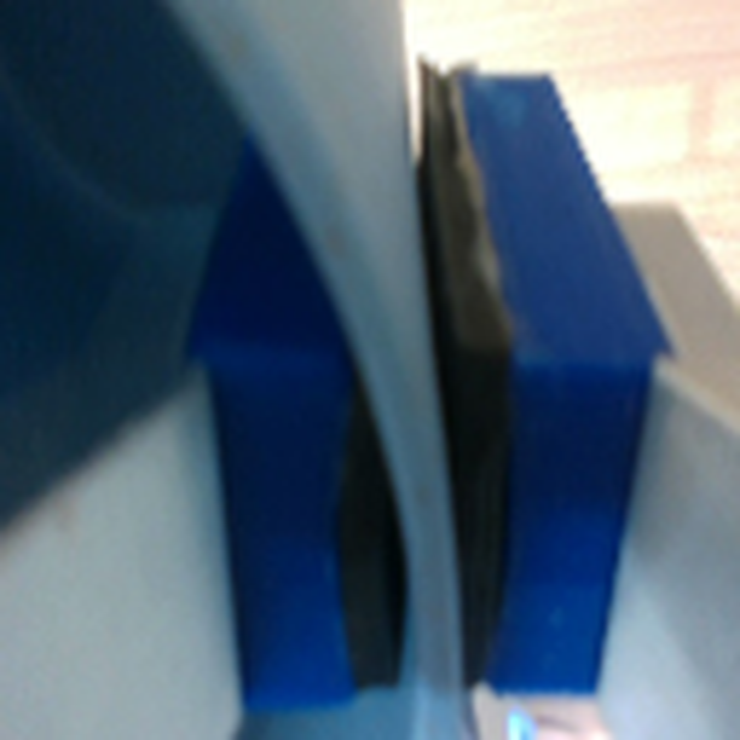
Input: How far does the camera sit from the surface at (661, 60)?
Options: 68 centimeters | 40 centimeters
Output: 40 centimeters
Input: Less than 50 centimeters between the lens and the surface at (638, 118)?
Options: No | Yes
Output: Yes
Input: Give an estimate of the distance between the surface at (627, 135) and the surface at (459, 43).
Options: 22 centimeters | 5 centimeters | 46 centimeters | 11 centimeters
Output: 11 centimeters
